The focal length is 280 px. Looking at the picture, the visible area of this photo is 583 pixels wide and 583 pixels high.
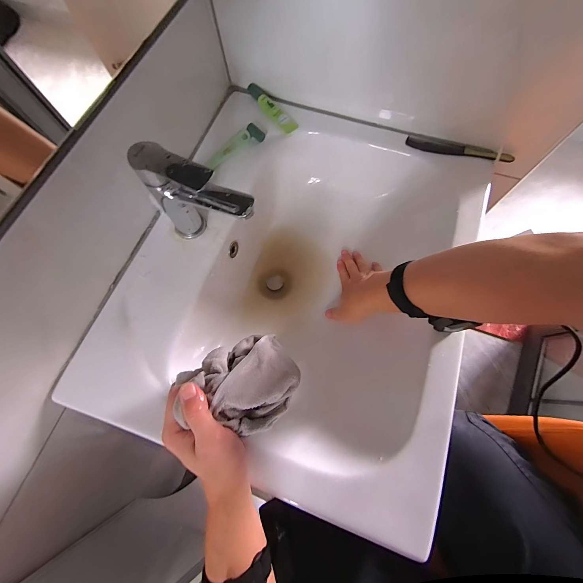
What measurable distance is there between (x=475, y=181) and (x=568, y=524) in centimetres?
46.6

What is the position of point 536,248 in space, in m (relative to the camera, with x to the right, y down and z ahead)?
(0.193, -0.034, 0.216)

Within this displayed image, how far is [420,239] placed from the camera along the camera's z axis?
1.631 ft

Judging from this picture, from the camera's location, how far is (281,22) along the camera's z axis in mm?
432

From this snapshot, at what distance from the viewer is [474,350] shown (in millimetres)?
1160

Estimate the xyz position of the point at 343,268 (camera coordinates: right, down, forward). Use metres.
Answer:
(0.103, -0.045, 0.547)

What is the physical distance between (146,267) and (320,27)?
0.47 meters

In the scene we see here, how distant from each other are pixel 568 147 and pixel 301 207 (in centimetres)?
159.6

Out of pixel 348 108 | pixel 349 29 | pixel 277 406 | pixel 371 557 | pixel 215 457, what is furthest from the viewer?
pixel 348 108

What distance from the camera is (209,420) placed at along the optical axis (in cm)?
26.6

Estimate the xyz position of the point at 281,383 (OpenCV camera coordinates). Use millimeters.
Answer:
(-11, 99, 294)

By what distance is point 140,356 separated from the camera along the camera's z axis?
0.38 m

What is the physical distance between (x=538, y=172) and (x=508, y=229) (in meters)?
0.31

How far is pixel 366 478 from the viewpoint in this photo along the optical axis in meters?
0.33

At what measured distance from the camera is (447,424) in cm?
34.2

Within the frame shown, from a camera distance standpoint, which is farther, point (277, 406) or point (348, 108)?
point (348, 108)

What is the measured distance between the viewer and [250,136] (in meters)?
0.50

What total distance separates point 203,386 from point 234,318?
0.21 meters

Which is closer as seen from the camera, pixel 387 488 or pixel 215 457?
pixel 215 457

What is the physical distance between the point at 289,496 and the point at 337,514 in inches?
2.29

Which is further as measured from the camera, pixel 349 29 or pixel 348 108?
pixel 348 108

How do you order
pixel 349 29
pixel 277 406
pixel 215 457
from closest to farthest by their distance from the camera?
pixel 215 457 < pixel 277 406 < pixel 349 29

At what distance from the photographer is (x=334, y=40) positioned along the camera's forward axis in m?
0.45
